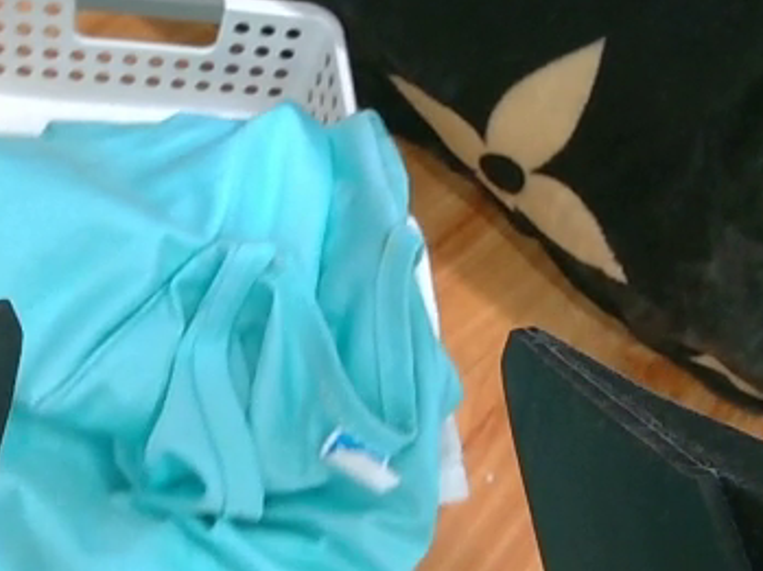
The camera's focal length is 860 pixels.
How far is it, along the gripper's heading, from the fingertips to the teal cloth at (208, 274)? 0.124m ahead.
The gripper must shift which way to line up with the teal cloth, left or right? That's left.
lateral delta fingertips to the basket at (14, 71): Probably 0.147m to the left.
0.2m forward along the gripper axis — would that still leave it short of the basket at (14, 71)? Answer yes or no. yes
